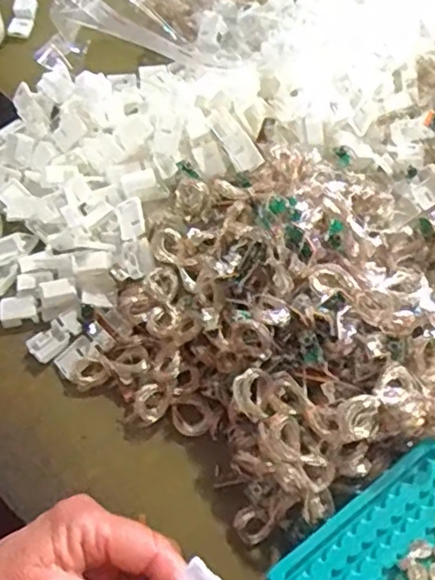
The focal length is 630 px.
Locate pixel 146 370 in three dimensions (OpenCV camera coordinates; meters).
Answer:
(-0.047, 0.052, 0.416)

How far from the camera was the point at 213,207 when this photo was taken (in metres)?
0.444

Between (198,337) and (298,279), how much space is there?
76 millimetres

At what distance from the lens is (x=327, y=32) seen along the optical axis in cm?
49.7

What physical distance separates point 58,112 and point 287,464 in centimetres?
32.1

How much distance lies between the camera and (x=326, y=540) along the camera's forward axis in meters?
0.362

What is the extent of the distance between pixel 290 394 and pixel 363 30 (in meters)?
0.318

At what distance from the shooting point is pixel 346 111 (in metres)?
0.481

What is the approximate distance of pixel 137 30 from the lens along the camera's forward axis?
15.33 inches

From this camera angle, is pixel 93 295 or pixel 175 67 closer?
pixel 93 295

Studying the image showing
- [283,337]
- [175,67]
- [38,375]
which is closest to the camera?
[283,337]

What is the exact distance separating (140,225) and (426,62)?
0.928ft

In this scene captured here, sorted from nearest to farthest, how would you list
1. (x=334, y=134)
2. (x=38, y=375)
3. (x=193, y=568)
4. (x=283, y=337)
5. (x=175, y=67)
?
(x=193, y=568) → (x=283, y=337) → (x=38, y=375) → (x=334, y=134) → (x=175, y=67)

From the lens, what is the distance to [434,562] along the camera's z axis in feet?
1.162

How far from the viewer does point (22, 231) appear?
47.1 cm

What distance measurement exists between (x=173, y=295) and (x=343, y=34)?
259 mm

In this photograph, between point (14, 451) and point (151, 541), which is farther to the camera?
point (14, 451)

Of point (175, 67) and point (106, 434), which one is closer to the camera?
point (106, 434)

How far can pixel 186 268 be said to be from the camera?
1.379 ft

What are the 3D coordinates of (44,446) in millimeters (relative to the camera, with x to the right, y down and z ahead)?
(-111, 100, 409)

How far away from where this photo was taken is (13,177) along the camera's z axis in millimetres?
473

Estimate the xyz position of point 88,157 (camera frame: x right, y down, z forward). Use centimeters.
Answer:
(-9.7, -10.0, 46.8)

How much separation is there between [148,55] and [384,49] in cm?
20.9
